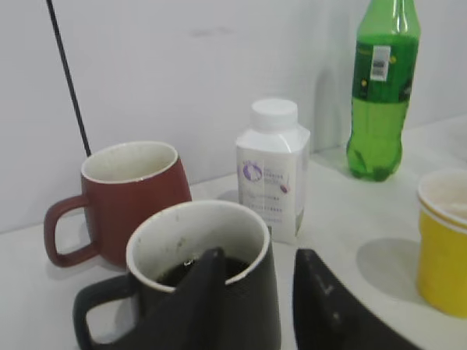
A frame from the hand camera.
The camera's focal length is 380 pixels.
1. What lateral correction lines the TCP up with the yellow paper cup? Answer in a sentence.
The lateral offset of the yellow paper cup from the gripper fingertips is 5.1 inches to the right.
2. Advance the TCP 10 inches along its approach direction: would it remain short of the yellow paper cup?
Nope
